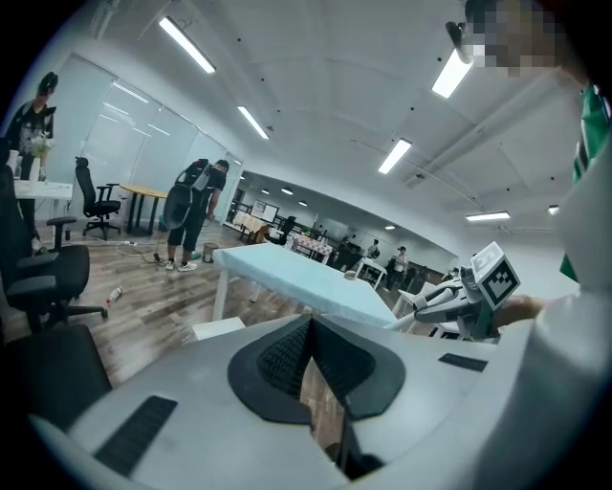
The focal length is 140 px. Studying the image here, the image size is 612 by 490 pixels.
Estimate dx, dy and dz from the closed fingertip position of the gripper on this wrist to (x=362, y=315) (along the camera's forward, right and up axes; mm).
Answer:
(632, 294, -341)

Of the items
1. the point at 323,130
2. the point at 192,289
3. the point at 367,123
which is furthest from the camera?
the point at 323,130

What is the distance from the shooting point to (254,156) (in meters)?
4.152

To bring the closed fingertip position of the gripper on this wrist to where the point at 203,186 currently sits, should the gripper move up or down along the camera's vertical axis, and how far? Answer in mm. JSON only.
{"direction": "up", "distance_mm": 680}

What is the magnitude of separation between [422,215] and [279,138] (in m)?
4.924

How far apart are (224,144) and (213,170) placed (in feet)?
9.748

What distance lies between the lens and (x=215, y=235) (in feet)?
10.803

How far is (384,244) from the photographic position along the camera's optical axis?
4920mm

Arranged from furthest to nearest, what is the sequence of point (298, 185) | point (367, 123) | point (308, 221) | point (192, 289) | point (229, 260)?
point (308, 221), point (298, 185), point (367, 123), point (192, 289), point (229, 260)

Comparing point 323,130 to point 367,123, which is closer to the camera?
point 367,123

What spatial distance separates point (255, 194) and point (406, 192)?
552.3 centimetres

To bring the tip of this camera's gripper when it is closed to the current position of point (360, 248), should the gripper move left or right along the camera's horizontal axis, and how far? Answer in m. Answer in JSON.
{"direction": "right", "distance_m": 1.078}

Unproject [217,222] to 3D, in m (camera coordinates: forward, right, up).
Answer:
(4.495, -3.185, 0.801)

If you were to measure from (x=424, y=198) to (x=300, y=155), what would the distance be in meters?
3.961

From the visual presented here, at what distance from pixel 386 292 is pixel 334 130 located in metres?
4.839

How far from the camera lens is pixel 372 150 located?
10.142ft

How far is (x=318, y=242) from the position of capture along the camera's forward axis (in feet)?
10.967

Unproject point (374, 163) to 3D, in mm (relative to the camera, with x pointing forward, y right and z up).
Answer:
(3533, 1823, 2314)

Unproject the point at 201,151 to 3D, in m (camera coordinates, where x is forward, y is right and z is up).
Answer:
(2.629, -2.597, 2.262)

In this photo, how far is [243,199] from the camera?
5679 millimetres

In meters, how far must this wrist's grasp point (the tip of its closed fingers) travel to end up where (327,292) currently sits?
0.785

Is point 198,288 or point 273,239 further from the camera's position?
point 273,239

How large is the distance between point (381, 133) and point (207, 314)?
13.648 ft

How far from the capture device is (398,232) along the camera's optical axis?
4768mm

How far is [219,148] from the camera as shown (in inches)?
121.36

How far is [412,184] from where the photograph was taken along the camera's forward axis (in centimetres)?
337.9

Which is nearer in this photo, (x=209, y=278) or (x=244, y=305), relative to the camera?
(x=244, y=305)
